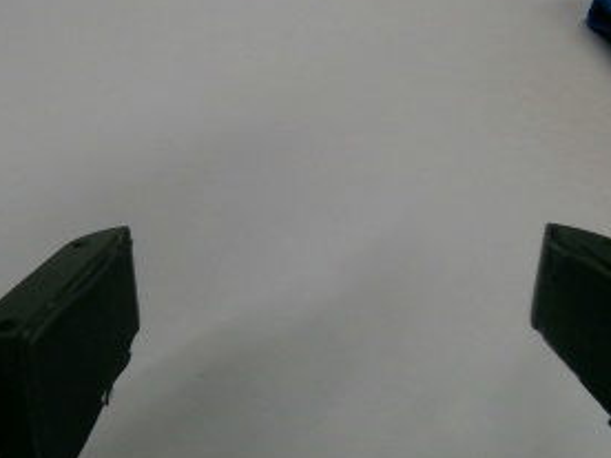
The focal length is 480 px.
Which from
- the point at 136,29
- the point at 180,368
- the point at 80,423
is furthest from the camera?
the point at 136,29

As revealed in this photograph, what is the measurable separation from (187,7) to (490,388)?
20.2 centimetres

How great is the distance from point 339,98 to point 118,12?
11.1cm

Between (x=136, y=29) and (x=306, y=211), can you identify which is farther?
(x=136, y=29)

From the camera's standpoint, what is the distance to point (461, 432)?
5.03 inches

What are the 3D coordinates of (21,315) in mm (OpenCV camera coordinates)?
(-38, 12, 63)

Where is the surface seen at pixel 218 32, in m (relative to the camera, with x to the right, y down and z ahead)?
(-0.040, -0.089, 0.214)

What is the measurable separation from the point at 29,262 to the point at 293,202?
84 mm

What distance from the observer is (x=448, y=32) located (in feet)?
0.773

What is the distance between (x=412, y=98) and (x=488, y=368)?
0.115 meters

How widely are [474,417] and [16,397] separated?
0.112 meters

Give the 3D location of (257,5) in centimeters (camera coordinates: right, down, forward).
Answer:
(-2.3, -10.8, 22.9)

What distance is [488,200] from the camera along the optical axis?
0.576ft

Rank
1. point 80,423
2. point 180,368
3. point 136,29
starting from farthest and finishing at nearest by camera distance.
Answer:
point 136,29
point 180,368
point 80,423

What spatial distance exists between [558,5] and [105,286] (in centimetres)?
28.3

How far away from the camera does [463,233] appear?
0.166 meters

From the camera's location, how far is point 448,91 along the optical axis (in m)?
0.209

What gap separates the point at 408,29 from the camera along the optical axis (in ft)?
0.764

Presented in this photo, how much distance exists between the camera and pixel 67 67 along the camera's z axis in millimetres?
189

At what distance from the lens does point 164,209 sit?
0.156m

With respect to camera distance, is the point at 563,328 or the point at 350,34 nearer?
the point at 563,328

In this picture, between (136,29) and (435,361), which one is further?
(136,29)

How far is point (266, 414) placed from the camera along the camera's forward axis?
0.406ft
